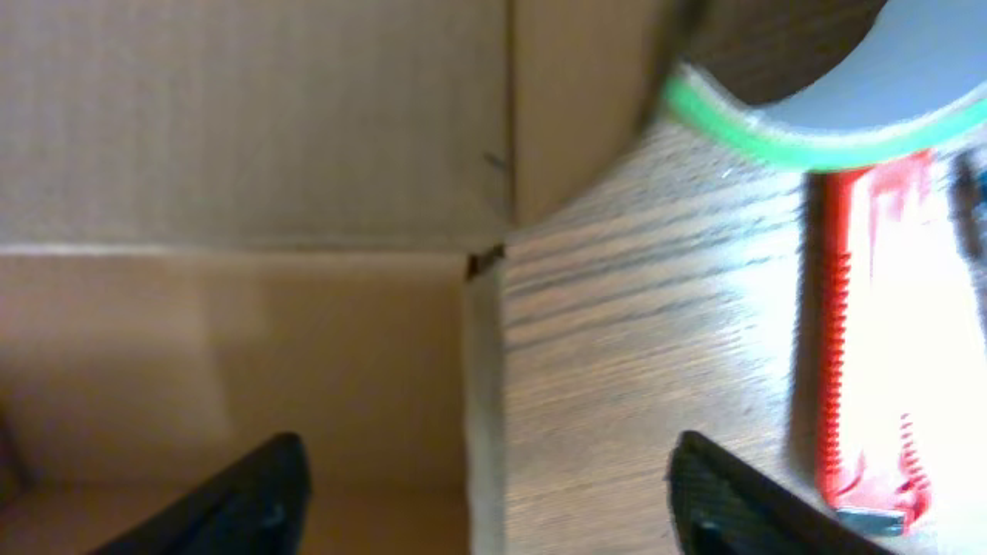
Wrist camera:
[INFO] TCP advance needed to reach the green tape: 0.027 m
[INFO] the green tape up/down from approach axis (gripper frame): Up 0.051 m
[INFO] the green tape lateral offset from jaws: Right 0.061 m
